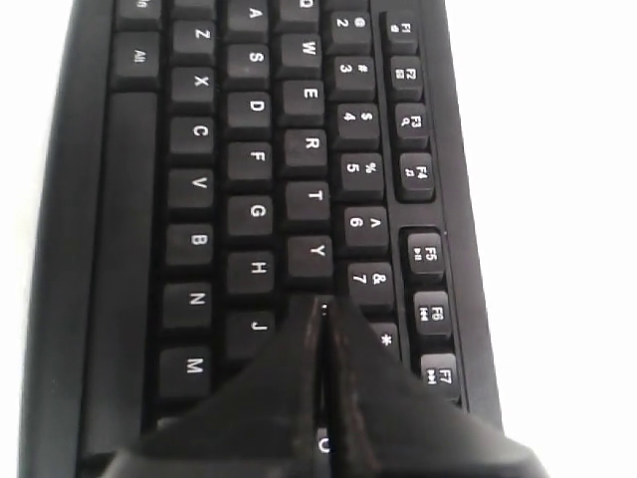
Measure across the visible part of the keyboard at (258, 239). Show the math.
True size ≈ 14.3 cm
Endpoints: (39, 239), (475, 239)
Apparent size = 475 − 39 = 436 px
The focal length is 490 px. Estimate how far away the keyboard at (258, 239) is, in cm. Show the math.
Depth = focal length × true size ÷ apparent size = 490 × 14.3 ÷ 436 = 16.1 cm
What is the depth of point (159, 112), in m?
0.168
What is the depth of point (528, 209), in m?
0.195
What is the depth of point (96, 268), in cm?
15.4
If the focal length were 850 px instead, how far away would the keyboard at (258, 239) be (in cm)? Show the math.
Depth = focal length × true size ÷ apparent size = 850 × 14.3 ÷ 436 = 27.9 cm
